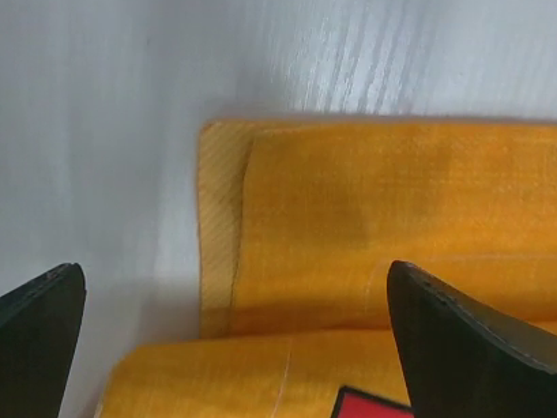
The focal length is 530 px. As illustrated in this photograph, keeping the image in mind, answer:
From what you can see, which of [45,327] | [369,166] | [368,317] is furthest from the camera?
[368,317]

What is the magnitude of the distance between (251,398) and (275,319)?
27 millimetres

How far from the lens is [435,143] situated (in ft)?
0.521

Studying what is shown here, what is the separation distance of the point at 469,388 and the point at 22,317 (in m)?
0.087

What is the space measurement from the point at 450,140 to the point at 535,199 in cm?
3.9

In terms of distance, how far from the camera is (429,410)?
12.0 centimetres

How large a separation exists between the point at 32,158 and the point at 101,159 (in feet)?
0.059

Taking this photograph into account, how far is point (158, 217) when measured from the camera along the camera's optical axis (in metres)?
0.150

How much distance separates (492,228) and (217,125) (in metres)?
0.096

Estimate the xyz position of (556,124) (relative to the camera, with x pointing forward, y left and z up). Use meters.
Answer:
(0.166, -0.083, 0.025)

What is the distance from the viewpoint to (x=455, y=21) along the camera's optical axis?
0.474 ft

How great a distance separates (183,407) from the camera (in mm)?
156

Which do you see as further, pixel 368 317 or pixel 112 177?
pixel 368 317

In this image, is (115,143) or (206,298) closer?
(115,143)

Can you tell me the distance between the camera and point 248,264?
163 mm

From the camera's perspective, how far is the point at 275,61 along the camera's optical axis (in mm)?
138

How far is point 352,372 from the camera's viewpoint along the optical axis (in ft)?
0.535

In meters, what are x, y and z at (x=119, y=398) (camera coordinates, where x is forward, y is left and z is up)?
(0.154, 0.047, -0.056)

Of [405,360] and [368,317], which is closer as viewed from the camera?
[405,360]

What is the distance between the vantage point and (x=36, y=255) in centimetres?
14.7

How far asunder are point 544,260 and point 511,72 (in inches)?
2.74

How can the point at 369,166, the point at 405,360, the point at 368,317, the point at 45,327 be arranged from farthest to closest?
the point at 368,317 → the point at 369,166 → the point at 405,360 → the point at 45,327

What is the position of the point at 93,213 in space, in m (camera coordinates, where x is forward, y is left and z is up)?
(0.145, 0.052, -0.001)
